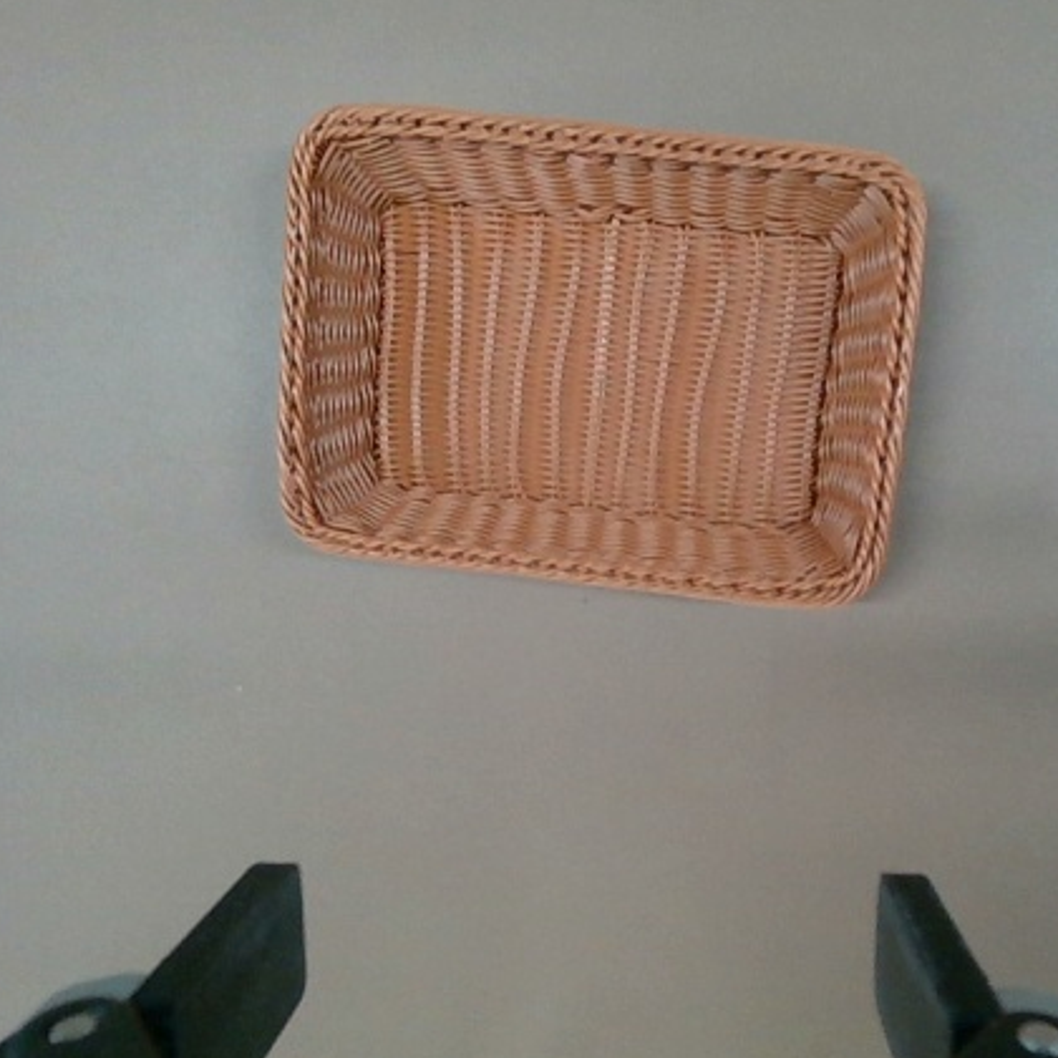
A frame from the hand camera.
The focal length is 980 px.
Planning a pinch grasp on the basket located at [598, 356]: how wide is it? Approximately 9.6 inches
